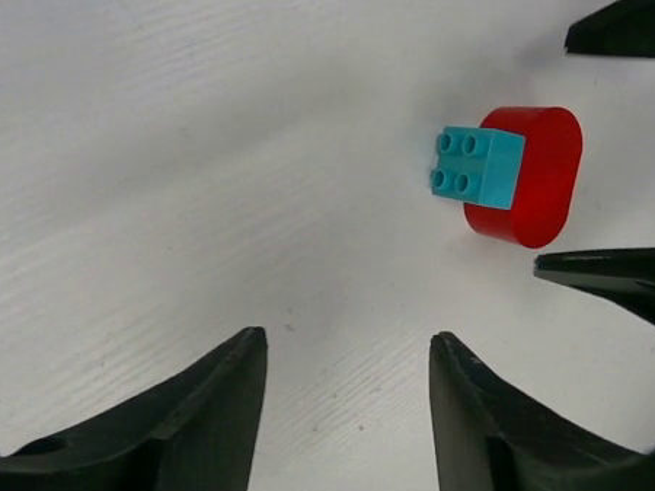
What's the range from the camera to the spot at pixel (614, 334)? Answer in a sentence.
The photo places the spot at pixel (614, 334) at a depth of 34.7 centimetres.
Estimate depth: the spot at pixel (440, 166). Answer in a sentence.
From the viewpoint of this photo, the spot at pixel (440, 166) is 25.4 centimetres away.
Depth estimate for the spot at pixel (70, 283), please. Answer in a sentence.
The distance between the lens and the spot at pixel (70, 283) is 19.7 centimetres.
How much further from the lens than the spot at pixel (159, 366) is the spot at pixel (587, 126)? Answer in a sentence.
Relative to the camera, the spot at pixel (587, 126) is deeper than the spot at pixel (159, 366) by 8.0 centimetres.
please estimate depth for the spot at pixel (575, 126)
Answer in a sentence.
In this image, the depth of the spot at pixel (575, 126) is roughly 24.8 centimetres.
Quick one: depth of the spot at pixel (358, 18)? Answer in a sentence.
The spot at pixel (358, 18) has a depth from the camera of 22.6 centimetres.
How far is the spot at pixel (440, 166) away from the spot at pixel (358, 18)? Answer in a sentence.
Between the spot at pixel (440, 166) and the spot at pixel (358, 18), the distance is 7.1 centimetres.
